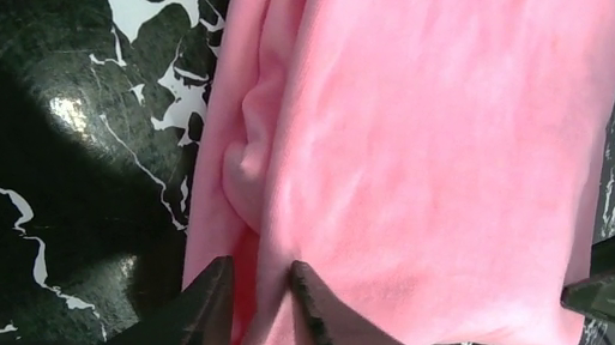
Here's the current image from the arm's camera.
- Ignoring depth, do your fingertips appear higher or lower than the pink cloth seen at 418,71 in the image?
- Lower
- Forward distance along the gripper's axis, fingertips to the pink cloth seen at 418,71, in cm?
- 7.5 cm
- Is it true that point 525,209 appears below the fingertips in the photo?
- No
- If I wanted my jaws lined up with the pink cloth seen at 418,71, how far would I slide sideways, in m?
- Right: 0.059 m
